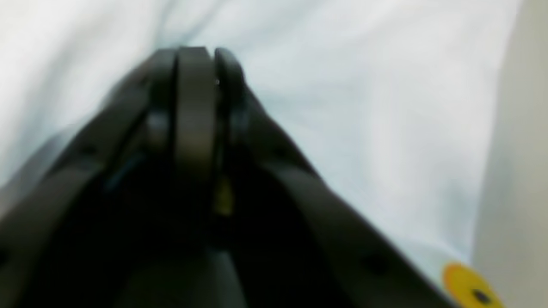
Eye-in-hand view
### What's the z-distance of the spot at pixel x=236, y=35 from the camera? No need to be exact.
5 inches

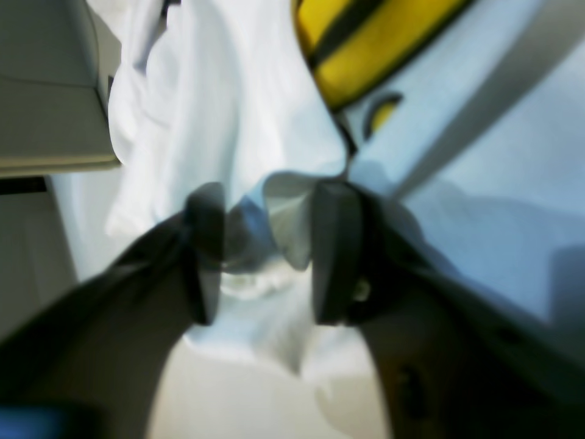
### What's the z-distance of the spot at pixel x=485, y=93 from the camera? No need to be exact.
3 inches

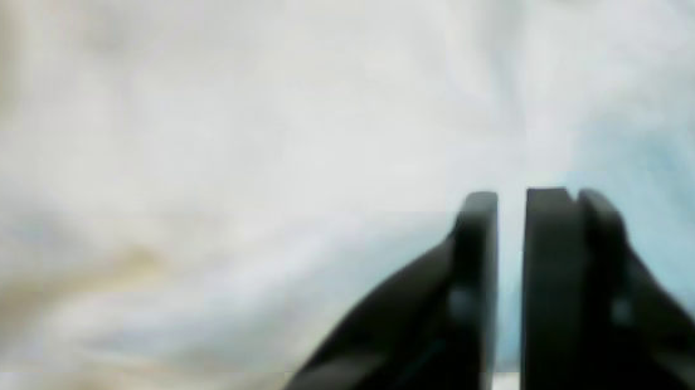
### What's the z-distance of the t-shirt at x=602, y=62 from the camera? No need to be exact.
6 inches

